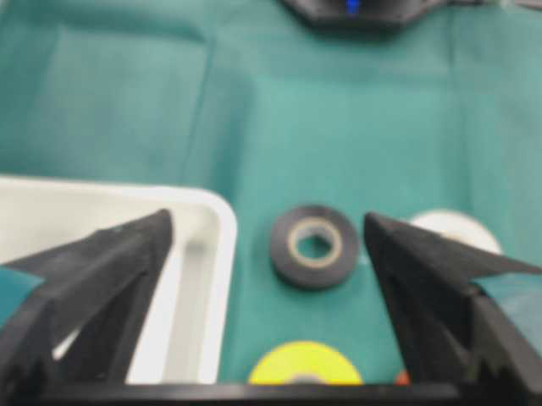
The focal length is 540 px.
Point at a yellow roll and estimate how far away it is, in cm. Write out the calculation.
Pixel: (298, 361)
Opposite edges: (258, 362), (350, 362)
Size in pixels = 350 - 258 = 92 px
Real size: about 5.9 cm
Distance from the camera = focal length * real size / size in pixels = 540 * 5.9 / 92 = 34.6 cm
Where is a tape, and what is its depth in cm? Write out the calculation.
Pixel: (306, 222)
Opposite edges: (269, 247), (358, 247)
Size in pixels = 358 - 269 = 89 px
Real size: about 6.5 cm
Distance from the camera = focal length * real size / size in pixels = 540 * 6.5 / 89 = 39.4 cm
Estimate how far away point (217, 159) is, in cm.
46.5
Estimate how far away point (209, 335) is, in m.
0.349
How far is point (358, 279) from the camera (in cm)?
40.0
